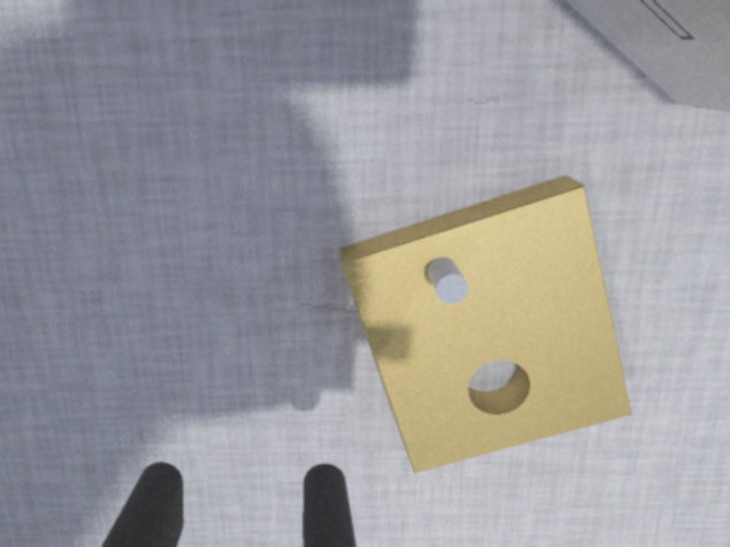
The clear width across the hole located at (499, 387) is 0.6 inches.
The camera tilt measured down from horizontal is 70°.
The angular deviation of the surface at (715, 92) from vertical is 0°.
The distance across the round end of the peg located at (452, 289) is 0.3 inches.
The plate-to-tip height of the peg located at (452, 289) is 0.5 inches.
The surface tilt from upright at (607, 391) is 90°.
